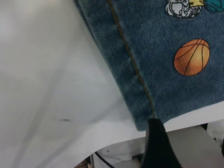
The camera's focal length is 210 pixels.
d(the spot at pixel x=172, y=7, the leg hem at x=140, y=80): 0.055 metres
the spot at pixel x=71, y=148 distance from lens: 0.179 metres
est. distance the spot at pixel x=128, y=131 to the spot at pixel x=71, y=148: 0.050 metres
